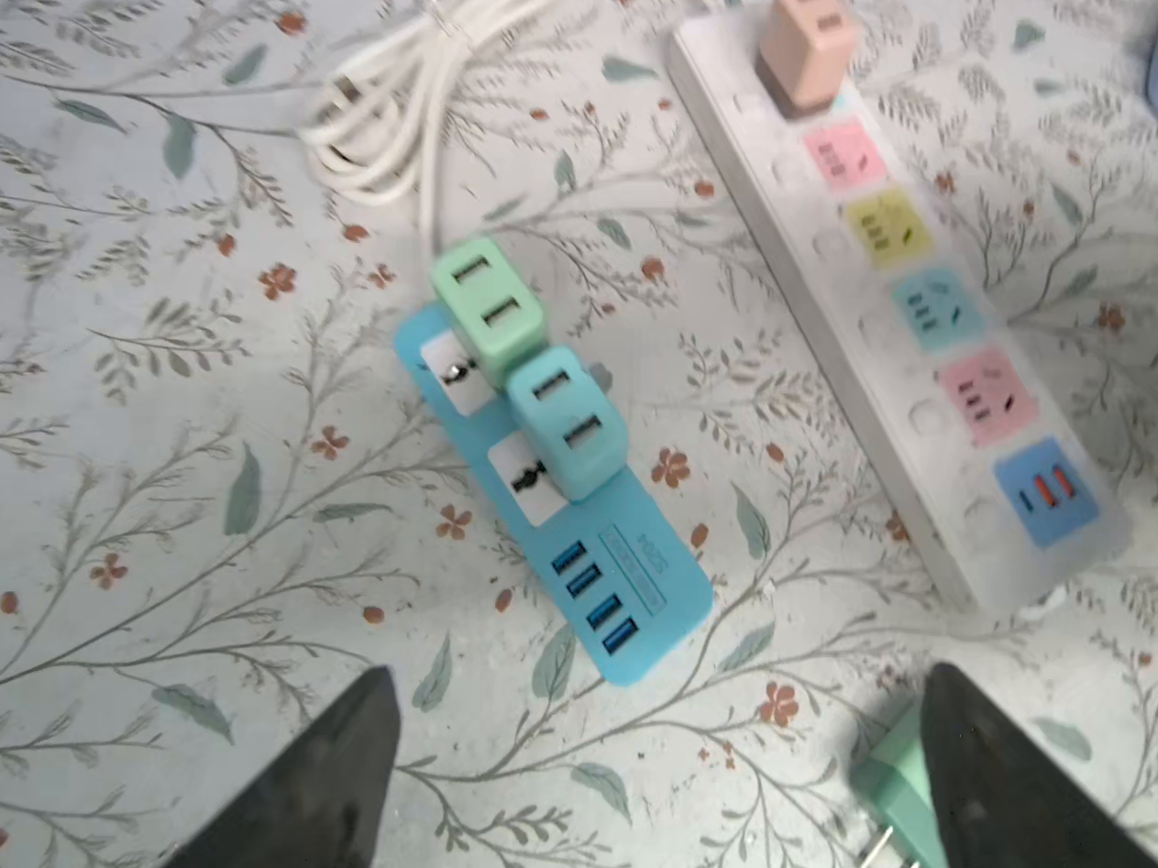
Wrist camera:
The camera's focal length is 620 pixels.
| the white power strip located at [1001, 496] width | 8 centimeters |
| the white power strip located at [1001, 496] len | 30 centimeters |
